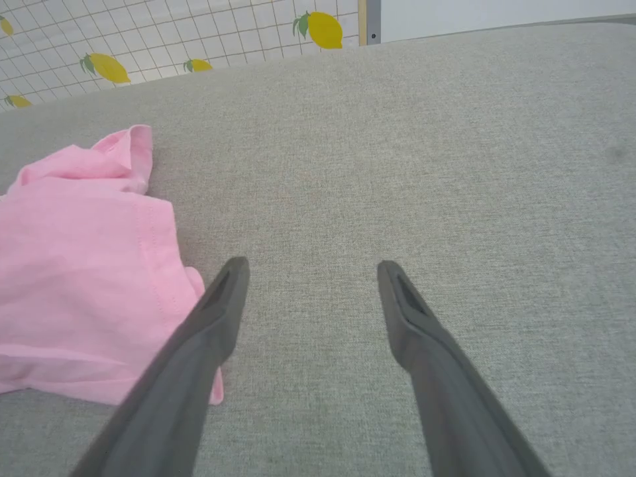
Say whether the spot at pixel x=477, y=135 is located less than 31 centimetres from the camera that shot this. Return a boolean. True
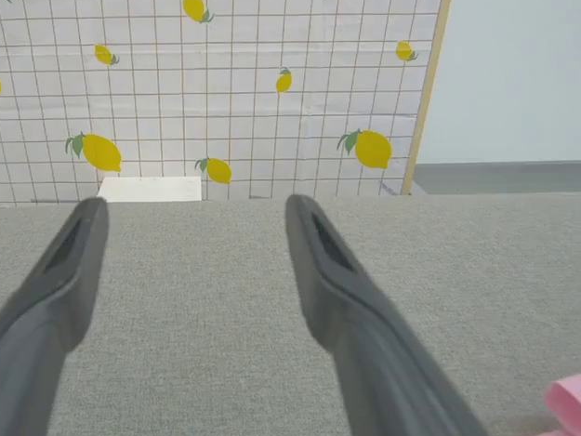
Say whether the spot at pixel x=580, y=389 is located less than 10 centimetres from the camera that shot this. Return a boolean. False
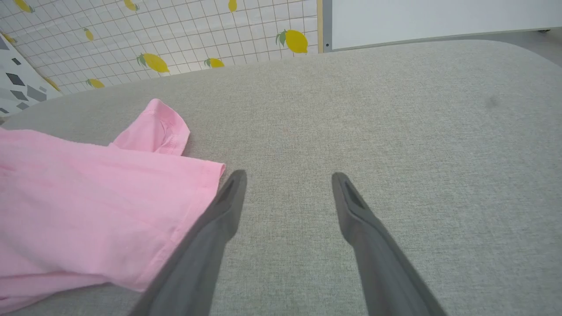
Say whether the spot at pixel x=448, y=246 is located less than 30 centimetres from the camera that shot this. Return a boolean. True
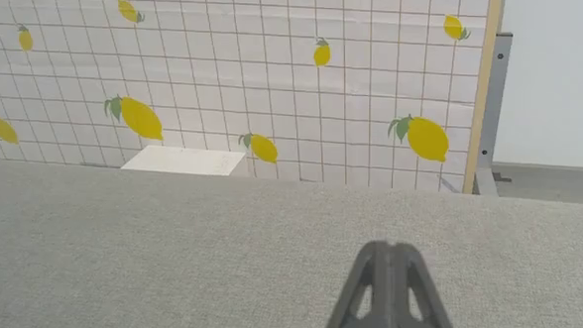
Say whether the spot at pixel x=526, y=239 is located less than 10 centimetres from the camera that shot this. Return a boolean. False
